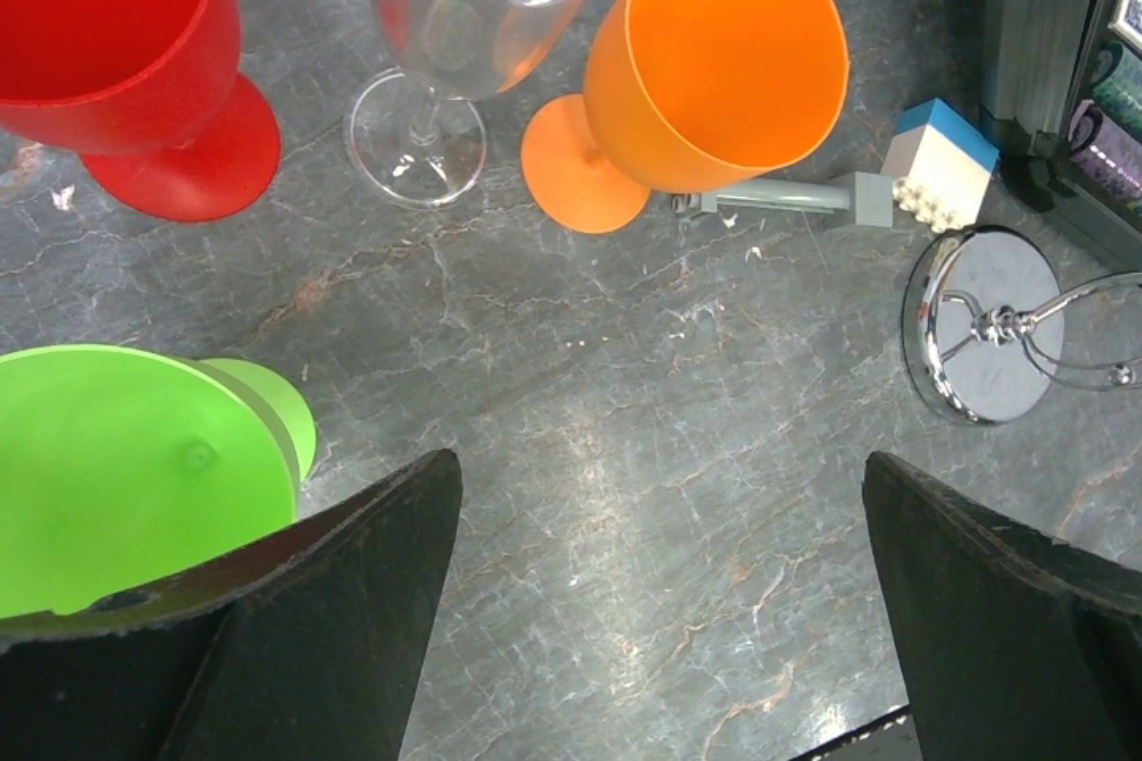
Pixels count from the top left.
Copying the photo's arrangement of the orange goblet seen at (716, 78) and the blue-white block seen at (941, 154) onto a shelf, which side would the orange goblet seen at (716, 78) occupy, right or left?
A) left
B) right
A)
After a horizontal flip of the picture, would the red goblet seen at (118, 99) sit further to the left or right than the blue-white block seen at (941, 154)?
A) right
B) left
A)
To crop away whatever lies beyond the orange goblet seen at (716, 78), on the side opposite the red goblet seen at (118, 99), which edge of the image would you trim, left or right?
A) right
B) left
A)
